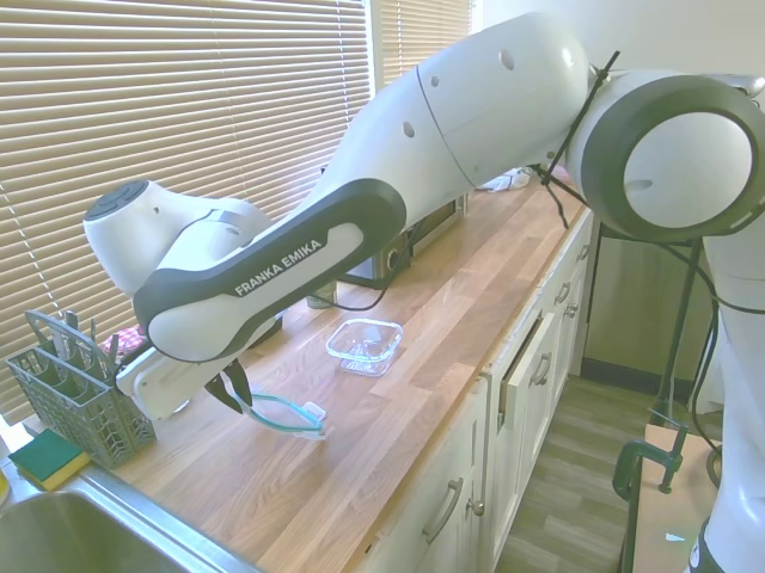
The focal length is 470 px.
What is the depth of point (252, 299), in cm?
38.4
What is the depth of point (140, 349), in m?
0.53
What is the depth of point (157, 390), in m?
0.55
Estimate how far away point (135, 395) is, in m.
0.53
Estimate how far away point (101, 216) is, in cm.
43.6
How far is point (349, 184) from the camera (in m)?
0.35
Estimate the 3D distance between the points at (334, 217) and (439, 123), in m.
0.11
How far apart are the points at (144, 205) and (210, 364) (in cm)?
22.9
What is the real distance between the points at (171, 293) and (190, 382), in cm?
23.5
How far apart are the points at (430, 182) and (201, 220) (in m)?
0.23
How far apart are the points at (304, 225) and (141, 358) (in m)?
0.31
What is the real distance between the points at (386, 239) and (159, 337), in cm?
20.8
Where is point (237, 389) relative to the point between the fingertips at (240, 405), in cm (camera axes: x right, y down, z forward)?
0.4, -2.9, -3.0
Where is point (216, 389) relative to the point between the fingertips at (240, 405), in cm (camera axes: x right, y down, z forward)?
-1.4, -3.6, -6.0
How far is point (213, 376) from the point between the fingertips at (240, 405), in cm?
9.1
